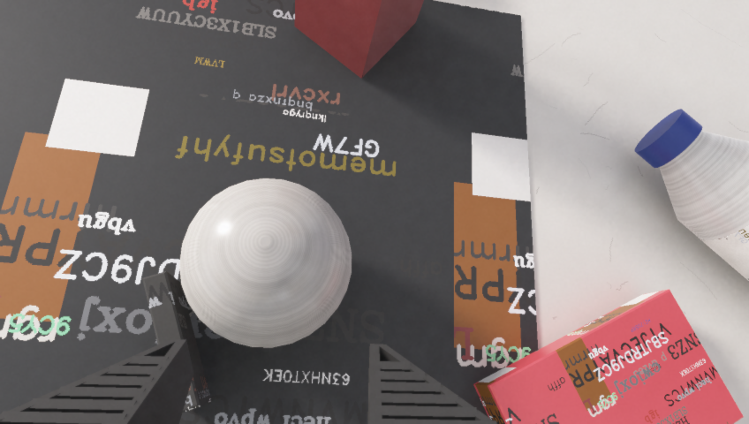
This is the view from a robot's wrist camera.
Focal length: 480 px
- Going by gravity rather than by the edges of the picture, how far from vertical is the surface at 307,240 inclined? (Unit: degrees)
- 67 deg
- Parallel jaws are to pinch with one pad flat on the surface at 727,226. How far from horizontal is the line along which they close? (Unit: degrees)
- 16 deg
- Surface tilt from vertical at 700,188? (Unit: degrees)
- 20 deg
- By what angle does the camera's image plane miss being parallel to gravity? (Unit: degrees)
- 70 deg
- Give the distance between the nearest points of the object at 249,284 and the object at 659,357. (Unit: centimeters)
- 7.5 centimetres
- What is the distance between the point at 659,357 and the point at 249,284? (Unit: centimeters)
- 19.0 centimetres
